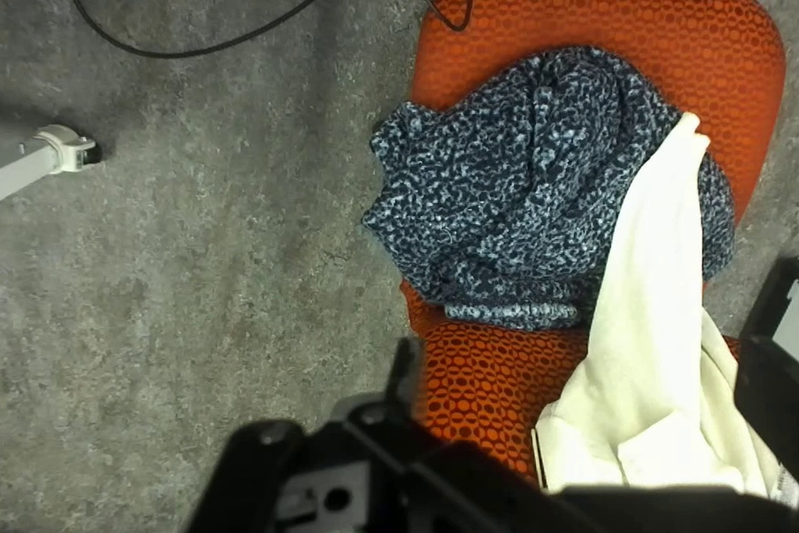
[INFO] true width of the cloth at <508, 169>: 0.310 metres.
